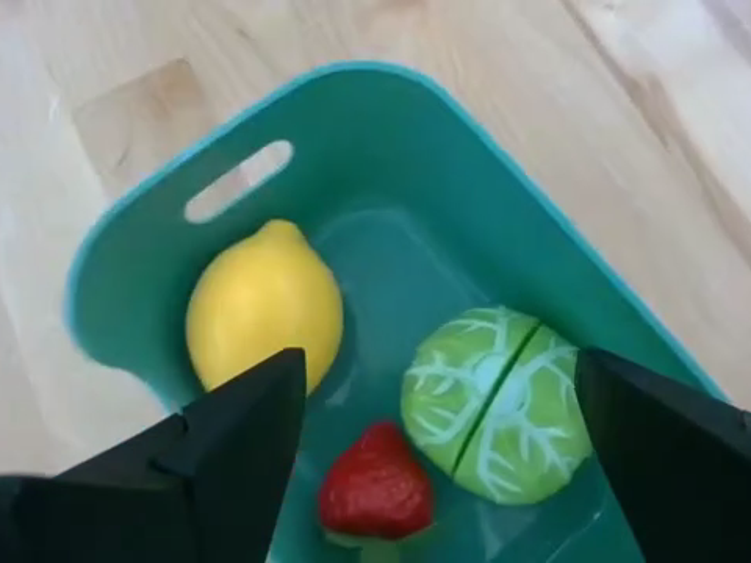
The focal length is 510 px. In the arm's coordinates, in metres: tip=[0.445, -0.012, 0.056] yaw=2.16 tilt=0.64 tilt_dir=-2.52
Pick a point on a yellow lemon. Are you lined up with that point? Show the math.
Yellow lemon: at (265, 307)
Where the gripper would land if lowered vertically: (442, 383)
Offset right in the image ≈ -0.046 m
Offset up in the image ≈ 0.020 m
Image right, in the arm's axes = (cos(yaw), sin(yaw)) = (cos(2.16), sin(2.16)) = (-0.556, 0.831)
Image up, in the arm's axes = (-sin(yaw), cos(yaw)) = (-0.831, -0.556)
Move = offset right * image right + offset up * image up = -0.046 * (-0.556, 0.831) + 0.020 * (-0.831, -0.556) = (0.009, -0.049) m
Target = tip + move = (0.445, -0.012) + (0.009, -0.049) = (0.454, -0.061) m
Length of the move = sqrt(0.009^2 + (-0.049)^2) = 0.050 m
Lined up (within 0.02 m)? 0.050 >= 0.02, so no
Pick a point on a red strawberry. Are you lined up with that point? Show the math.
Red strawberry: at (376, 494)
Where the gripper would land if lowered vertically: (442, 383)
Offset right in the image ≈ -0.018 m
Offset up in the image ≈ -0.027 m
Image right, in the arm's axes = (cos(yaw), sin(yaw)) = (cos(2.16), sin(2.16)) = (-0.556, 0.831)
Image up, in the arm's axes = (-sin(yaw), cos(yaw)) = (-0.831, -0.556)
Move = offset right * image right + offset up * image up = -0.018 * (-0.556, 0.831) + (-0.027) * (-0.831, -0.556) = (0.032, 0.000) m
Target = tip + move = (0.445, -0.012) + (0.032, 0.000) = (0.477, -0.012) m
Length of the move = sqrt(0.032^2 + 0.000^2) = 0.032 m
Lined up (within 0.02 m)? 0.032 >= 0.02, so no
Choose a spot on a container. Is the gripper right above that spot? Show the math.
Container: at (438, 235)
Where the gripper would land if lowered vertically: (442, 383)
Offset right in the image ≈ 0.001 m
Offset up in the image ≈ 0.052 m
Image right, in the arm's axes = (cos(yaw), sin(yaw)) = (cos(2.16), sin(2.16)) = (-0.556, 0.831)
Image up, in the arm's axes = (-sin(yaw), cos(yaw)) = (-0.831, -0.556)
Move = offset right * image right + offset up * image up = 0.001 * (-0.556, 0.831) + 0.052 * (-0.831, -0.556) = (-0.044, -0.028) m
Target = tip + move = (0.445, -0.012) + (-0.044, -0.028) = (0.401, -0.040) m
Length of the move = sqrt((-0.044)^2 + (-0.028)^2) = 0.052 m
Lined up (within 0.02 m)? 0.052 >= 0.02, so no
